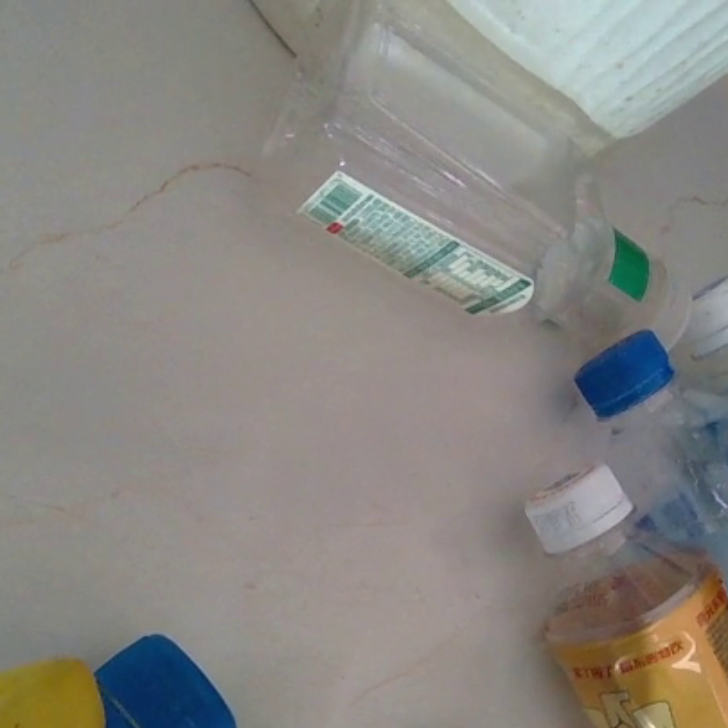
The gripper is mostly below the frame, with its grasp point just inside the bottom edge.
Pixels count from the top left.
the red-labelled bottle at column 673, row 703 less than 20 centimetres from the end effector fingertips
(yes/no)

yes

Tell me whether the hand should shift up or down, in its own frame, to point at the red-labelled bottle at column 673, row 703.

down

